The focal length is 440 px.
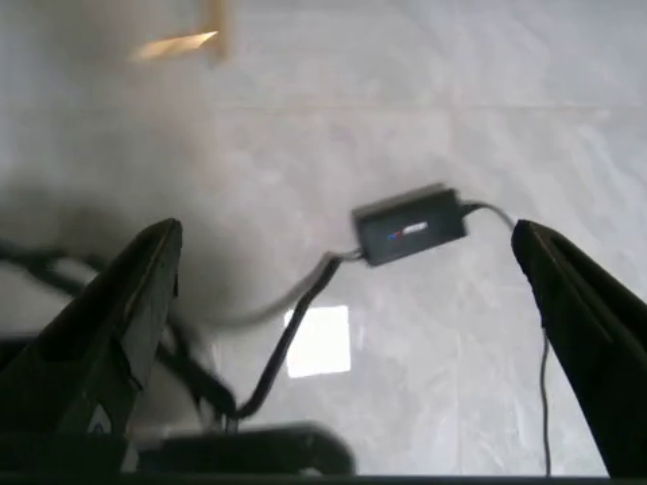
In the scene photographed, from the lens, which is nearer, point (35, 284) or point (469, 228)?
point (35, 284)

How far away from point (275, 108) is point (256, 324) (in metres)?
0.411

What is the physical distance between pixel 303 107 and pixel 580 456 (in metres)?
0.999

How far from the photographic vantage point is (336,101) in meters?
0.867

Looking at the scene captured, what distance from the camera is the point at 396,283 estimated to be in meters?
0.910

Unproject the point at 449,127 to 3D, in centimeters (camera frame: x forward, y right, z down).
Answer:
(91.4, 25.5, -23.4)

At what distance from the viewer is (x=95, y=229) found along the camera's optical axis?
0.781 m

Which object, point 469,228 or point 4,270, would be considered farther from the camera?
point 469,228

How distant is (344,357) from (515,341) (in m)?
0.376

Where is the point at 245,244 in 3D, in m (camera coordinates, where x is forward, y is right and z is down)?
(0.839, -0.145, 0.004)

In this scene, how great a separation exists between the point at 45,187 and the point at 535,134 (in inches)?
37.33

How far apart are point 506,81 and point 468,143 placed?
15.8 centimetres

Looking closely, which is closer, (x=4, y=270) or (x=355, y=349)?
(x=4, y=270)

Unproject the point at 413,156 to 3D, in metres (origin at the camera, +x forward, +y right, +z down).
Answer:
(0.900, 0.179, -0.171)

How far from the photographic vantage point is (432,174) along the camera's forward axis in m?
0.907

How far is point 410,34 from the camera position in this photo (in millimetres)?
894

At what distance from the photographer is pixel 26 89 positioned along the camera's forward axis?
0.754m

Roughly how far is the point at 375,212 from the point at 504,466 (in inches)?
25.26

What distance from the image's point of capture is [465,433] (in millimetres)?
984

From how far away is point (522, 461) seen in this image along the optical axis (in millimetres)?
1019

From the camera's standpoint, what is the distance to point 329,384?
90.9 cm
